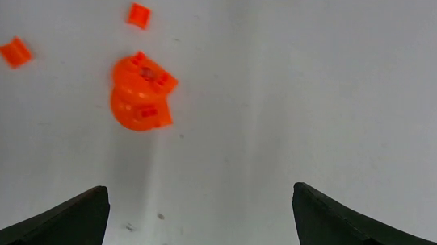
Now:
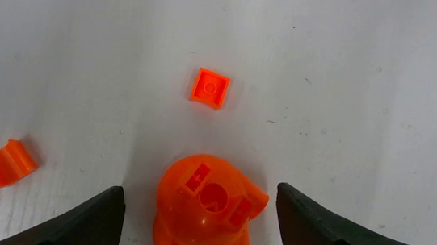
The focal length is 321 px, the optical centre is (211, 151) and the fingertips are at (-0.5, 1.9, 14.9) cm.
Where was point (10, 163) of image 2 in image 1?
[14, 53]
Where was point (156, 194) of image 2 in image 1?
[110, 78]
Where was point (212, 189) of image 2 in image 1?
[145, 70]
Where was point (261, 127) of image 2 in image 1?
[171, 42]
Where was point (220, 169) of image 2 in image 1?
[149, 59]
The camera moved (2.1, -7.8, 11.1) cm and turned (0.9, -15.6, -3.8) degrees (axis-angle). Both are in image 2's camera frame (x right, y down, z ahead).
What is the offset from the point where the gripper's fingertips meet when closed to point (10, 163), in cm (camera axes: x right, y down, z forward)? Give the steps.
Same point in image 1: (14, 53)
Lens distortion: small
Corrected for the turn = (14, 53) rotated by (-0.9, 15.6, 3.8) degrees = (126, 60)
Parallax in x = 126 − 10 = 116 px
Pixels from centre = 126 − 211 = -85 px
Depth = (focal length × move right − pixels from centre × move ahead) / parallax = (321 × 2.1 − (-85) × 11.1) / 116 = (674.1 − (-943.5)) / 116 = 1617.6 / 116 = 13.9 cm
Right of the camera = (x − centre x) × depth / focal length = (10 − 211) × 13.9 / 321 = -8.7 cm
Down from the camera = (y − centre y) × depth / focal length = (163 − 151) × 13.9 / 321 = 0.5 cm
Offset = (right, down, depth) − fingertips = (-8.7, 0.5, 13.9) − (-0.5, 1.9, 14.9) = (-8.2, -1.4, -1.0) cm
Would the fingertips close on that exact spot? no
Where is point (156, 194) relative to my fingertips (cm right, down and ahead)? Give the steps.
Same point in image 1: (110, 78)
Lens distortion: small
Corrected for the turn = (110, 78) rotated by (-0.9, 15.6, 3.8) degrees = (205, 83)
Parallax in y = 83 − 194 = -111 px
Pixels from centre = 83 − 151 = -68 px
Depth = (focal length × move down − pixels from centre × move ahead) / parallax = (321 × (-7.8) − (-68) × 11.1) / (-111) = (-2503.8 − (-754.8)) / (-111) = -1749 / (-111) = 15.8 cm
Right of the camera = (x − centre x) × depth / focal length = (156 − 211) × 15.8 / 321 = -2.7 cm
Down from the camera = (y − centre y) × depth / focal length = (194 − 151) × 15.8 / 321 = 2.1 cm
Offset = (right, down, depth) − fingertips = (-2.7, 2.1, 15.8) − (-0.5, 1.9, 14.9) = (-2.2, 0.2, 0.9) cm
Would the fingertips close on that exact spot? maybe
